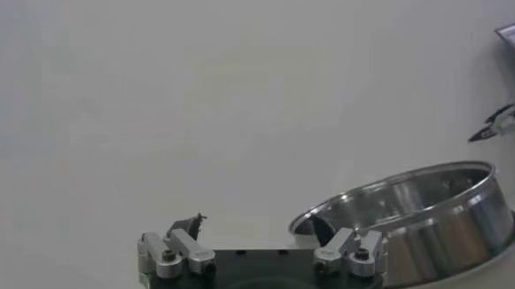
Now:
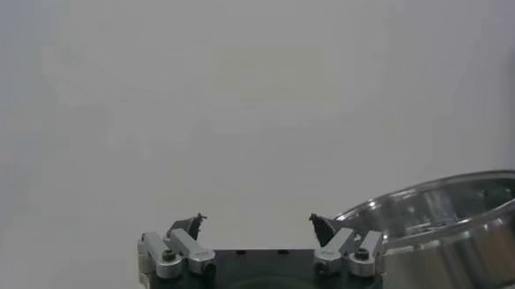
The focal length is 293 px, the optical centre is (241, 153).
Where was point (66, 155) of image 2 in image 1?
[31, 148]
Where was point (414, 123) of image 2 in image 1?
[386, 119]
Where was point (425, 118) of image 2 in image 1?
[396, 114]
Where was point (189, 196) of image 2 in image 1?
[162, 190]
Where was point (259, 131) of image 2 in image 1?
[234, 125]
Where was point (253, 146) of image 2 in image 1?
[229, 140]
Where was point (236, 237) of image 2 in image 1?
[210, 232]
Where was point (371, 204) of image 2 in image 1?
[343, 197]
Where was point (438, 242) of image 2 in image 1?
[404, 229]
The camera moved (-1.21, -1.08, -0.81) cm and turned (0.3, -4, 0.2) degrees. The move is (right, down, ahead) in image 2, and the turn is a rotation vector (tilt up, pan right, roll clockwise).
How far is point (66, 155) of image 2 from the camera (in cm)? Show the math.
In image 1: (31, 148)
Lens distortion: small
Without the rotation = (31, 148) rotated by (-0.3, 4, -0.2) degrees = (61, 150)
Parallax in x = 61 - 66 = -5 px, too small to triangulate
Depth ≈ 69.0 cm
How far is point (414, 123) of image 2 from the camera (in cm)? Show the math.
In image 1: (386, 119)
Lens distortion: small
Without the rotation = (386, 119) rotated by (-0.3, 4, -0.2) degrees = (412, 119)
Parallax in y = 119 - 123 = -4 px, too small to triangulate
Depth ≈ 78.8 cm
